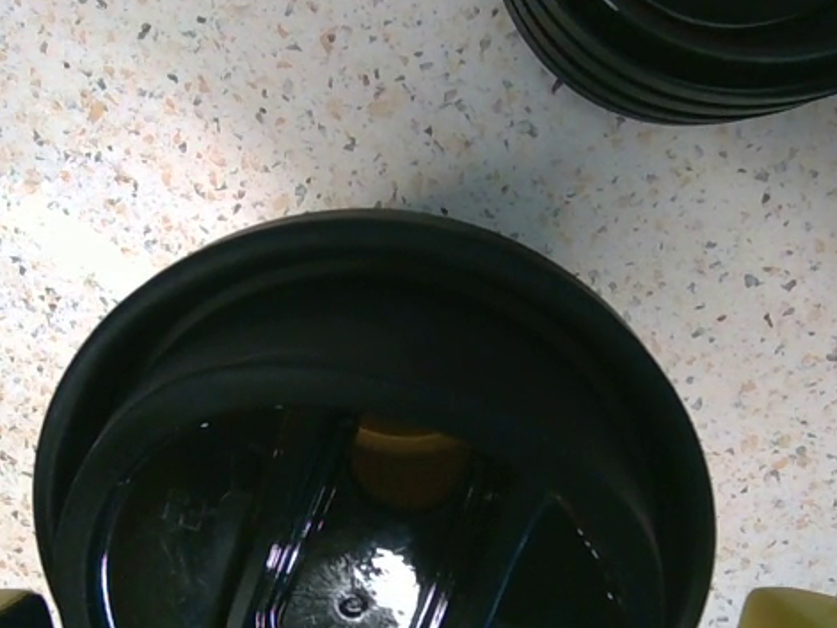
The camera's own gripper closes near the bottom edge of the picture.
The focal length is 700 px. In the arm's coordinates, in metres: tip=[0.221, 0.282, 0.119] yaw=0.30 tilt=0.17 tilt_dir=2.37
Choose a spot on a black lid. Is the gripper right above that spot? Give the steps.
Black lid: pixel (377, 516)
Where the gripper would land: (389, 623)
Error right in the picture ≈ 0.000 m
Error up in the picture ≈ 0.021 m
Picture right, in the arm's axes = (cos(yaw), sin(yaw)) = (cos(0.30), sin(0.30)) = (0.955, 0.296)
Picture up, in the arm's axes = (-sin(yaw), cos(yaw)) = (-0.296, 0.955)
Move = error right × picture right + error up × picture up = 0.000 × (0.955, 0.296) + 0.021 × (-0.296, 0.955) = (-0.006, 0.020) m
Goal = tip + move = (0.221, 0.282) + (-0.006, 0.020) = (0.215, 0.302) m
Distance to move = √((-0.006)² + 0.020²) = 0.021 m
Lined up (within 0.02 m)? 0.021 ≥ 0.02, so no
